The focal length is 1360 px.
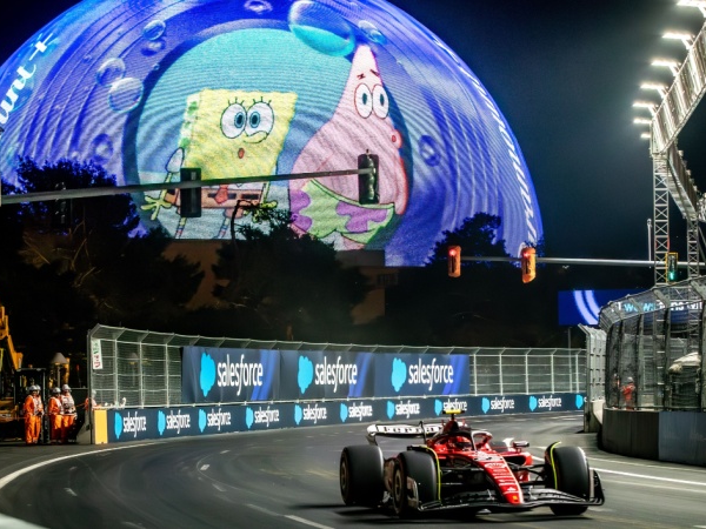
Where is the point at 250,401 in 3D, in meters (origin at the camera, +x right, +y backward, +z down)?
(-3.29, -43.39, 4.38)

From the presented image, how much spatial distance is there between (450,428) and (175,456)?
13.4m

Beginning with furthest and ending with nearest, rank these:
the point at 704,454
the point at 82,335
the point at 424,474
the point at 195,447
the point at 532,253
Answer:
the point at 82,335 > the point at 532,253 > the point at 195,447 > the point at 704,454 > the point at 424,474

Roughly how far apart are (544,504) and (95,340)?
22.9 metres

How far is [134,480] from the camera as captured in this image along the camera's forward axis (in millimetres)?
20432

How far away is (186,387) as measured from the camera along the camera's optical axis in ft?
130

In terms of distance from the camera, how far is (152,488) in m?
18.7

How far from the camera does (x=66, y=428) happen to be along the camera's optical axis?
34.5 metres

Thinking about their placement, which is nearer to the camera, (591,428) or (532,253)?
(591,428)

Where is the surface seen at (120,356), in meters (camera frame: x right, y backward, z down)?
(-6.19, -36.15, 2.46)

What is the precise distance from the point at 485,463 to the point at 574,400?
161 ft

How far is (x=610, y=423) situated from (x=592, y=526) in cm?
1606

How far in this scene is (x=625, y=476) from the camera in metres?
20.0

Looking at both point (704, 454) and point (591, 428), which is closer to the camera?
point (704, 454)

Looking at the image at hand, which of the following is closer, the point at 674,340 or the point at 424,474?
the point at 424,474

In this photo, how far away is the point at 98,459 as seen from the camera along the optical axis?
26.7m

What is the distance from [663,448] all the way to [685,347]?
6.31ft

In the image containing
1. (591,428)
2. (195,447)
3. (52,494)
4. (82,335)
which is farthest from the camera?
(82,335)

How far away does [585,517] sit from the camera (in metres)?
13.7

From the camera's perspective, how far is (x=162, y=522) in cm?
1395

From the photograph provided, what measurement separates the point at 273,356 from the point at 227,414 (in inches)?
144

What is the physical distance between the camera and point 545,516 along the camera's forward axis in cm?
1392

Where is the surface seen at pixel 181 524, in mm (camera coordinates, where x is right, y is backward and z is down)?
(-1720, -13645, 2618)
